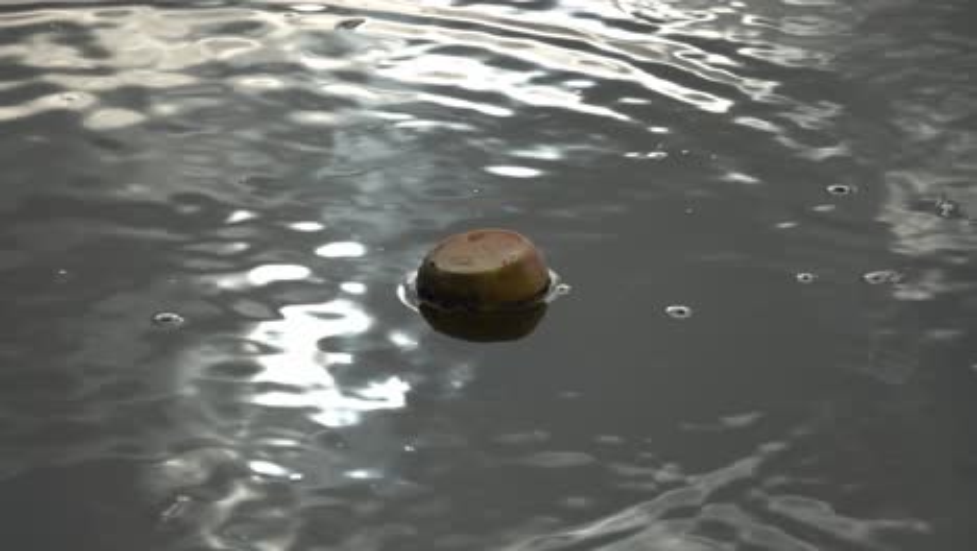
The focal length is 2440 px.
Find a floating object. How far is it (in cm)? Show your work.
Pixel: (483, 286)
Edges: (401, 289), (566, 286)
Size in pixels = √((566 - 401)² + (289 - 286)²) = 165 px
Actual size ≈ 9.0 cm
Distance from the camera = focal length · actual size / size in pixels = 2440 · 9.0 / 165 = 133.1 cm
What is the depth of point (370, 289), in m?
1.34
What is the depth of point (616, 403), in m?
1.25
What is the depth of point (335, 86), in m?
1.60
